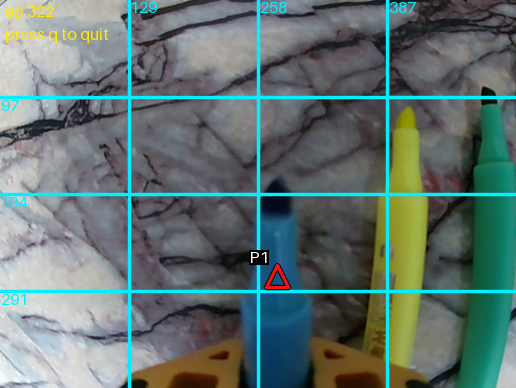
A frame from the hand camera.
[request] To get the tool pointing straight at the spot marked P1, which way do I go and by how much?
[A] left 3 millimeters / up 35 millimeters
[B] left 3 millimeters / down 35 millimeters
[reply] [A] left 3 millimeters / up 35 millimeters
